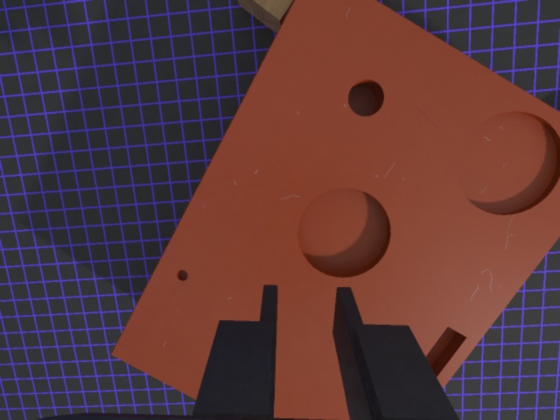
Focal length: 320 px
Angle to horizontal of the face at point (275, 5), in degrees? 0
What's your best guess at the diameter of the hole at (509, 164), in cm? 5
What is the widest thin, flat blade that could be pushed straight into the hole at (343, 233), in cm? 5
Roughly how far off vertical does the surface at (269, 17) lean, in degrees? 1
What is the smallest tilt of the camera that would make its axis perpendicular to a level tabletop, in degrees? 10
